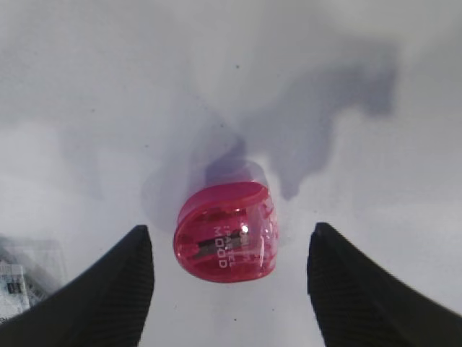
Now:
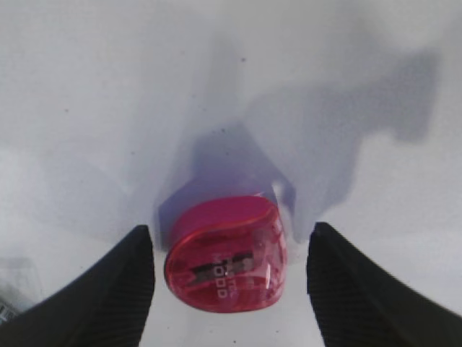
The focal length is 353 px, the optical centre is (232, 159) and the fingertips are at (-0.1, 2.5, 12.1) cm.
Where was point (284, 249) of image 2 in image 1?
[275, 225]
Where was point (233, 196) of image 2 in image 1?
[231, 182]
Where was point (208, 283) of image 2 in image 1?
[211, 256]
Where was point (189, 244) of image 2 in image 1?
[194, 220]
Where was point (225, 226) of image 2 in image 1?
[224, 205]
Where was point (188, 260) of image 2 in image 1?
[193, 235]
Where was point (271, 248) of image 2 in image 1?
[264, 224]
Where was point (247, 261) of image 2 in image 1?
[244, 235]
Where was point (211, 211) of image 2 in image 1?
[213, 193]
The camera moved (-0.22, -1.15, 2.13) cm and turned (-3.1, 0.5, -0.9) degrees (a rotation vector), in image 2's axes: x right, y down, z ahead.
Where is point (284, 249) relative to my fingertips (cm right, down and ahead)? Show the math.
In image 1: (275, 225)
Lens distortion: small
Corrected for the turn = (275, 225) rotated by (3.1, -0.5, 0.9) degrees = (271, 206)
Shift in y = 206 - 249 = -43 px
Pixels from centre = 206 - 159 = 47 px
Depth = (focal length * move down - pixels from centre * move ahead) / shift = (353 * (-1.15) - 47 * 2.13) / (-43) = (-405.95 - 100.11) / (-43) = -506.06 / (-43) = 11.8 cm
Right of the camera = (x - centre x) * depth / focal length = (284 - 232) * 11.8 / 353 = 1.7 cm
Down from the camera = (y - centre y) * depth / focal length = (249 - 159) * 11.8 / 353 = 3.0 cm
From the fingertips = (right, down, depth) - fingertips = (1.7, 3.0, 11.8) - (-0.1, 2.5, 12.1) = (1.8, 0.5, -0.3) cm
Would closing now pinch that exact spot? yes
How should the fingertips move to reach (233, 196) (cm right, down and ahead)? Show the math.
In image 1: (231, 182)
Lens distortion: small
Corrected for the turn = (231, 182) rotated by (3.1, -0.5, 0.9) degrees = (228, 163)
Shift in y = 163 - 196 = -33 px
Pixels from centre = 163 - 159 = 4 px
Depth = (focal length * move down - pixels from centre * move ahead) / shift = (353 * (-1.15) - 4 * 2.13) / (-33) = (-405.95 - 8.52) / (-33) = -414.47 / (-33) = 12.6 cm
Right of the camera = (x - centre x) * depth / focal length = (233 - 232) * 12.6 / 353 = 0.0 cm
Down from the camera = (y - centre y) * depth / focal length = (196 - 159) * 12.6 / 353 = 1.3 cm
From the fingertips = (right, down, depth) - fingertips = (0.0, 1.3, 12.6) - (-0.1, 2.5, 12.1) = (0.1, -1.2, 0.5) cm
Would closing now pinch that exact spot? maybe
